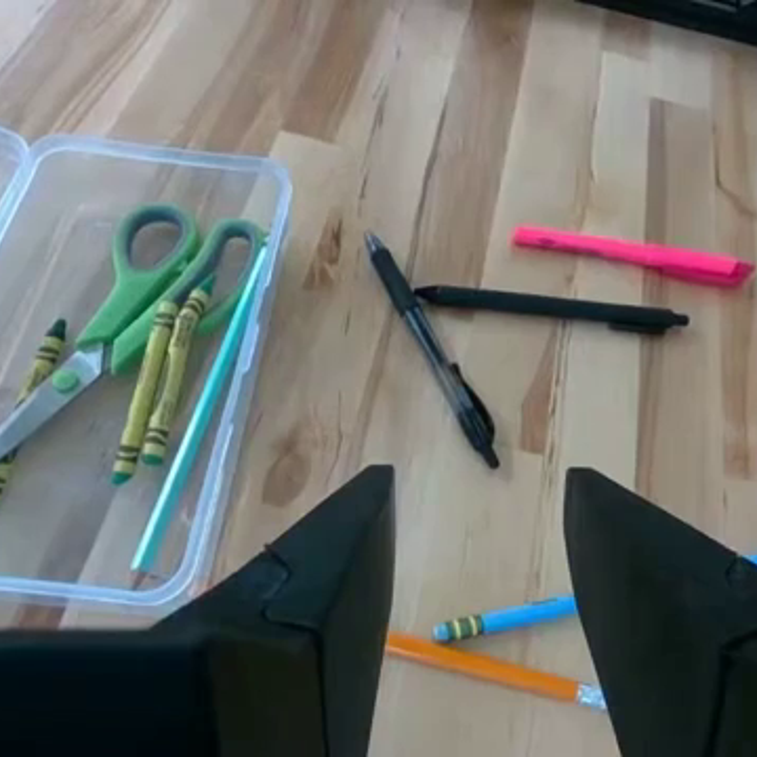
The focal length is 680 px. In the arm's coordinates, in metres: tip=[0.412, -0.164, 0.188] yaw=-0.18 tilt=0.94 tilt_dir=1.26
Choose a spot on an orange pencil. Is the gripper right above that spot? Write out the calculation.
Orange pencil: at (411, 648)
Spot straight below the gripper: (377, 691)
Offset right in the image ≈ 0.013 m
Offset up in the image ≈ 0.014 m
Image right, in the arm's axes = (cos(yaw), sin(yaw)) = (cos(-0.18), sin(-0.18)) = (0.984, -0.179)
Image up, in the arm's axes = (-sin(yaw), cos(yaw)) = (0.179, 0.984)
Move = offset right · image right + offset up · image up = 0.013 · (0.984, -0.179) + 0.014 · (0.179, 0.984) = (0.015, 0.011) m
New position = tip + move = (0.412, -0.164) + (0.015, 0.011) = (0.427, -0.153) m
Distance to move = √(0.015² + 0.011²) = 0.019 m
Lined up (within 0.02 m)? 0.019 < 0.02, so yes
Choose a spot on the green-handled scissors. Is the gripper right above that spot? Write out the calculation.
Green-handled scissors: at (112, 339)
Spot straight below the gripper: (377, 691)
Offset right in the image ≈ -0.126 m
Offset up in the image ≈ 0.139 m
Image right, in the arm's axes = (cos(yaw), sin(yaw)) = (cos(-0.18), sin(-0.18)) = (0.984, -0.179)
Image up, in the arm's axes = (-sin(yaw), cos(yaw)) = (0.179, 0.984)
Move = offset right · image right + offset up · image up = -0.126 · (0.984, -0.179) + 0.139 · (0.179, 0.984) = (-0.099, 0.159) m
New position = tip + move = (0.412, -0.164) + (-0.099, 0.159) = (0.313, -0.005) m
Distance to move = √((-0.099)² + 0.159²) = 0.187 m
Lined up (within 0.02 m)? 0.187 ≥ 0.02, so no
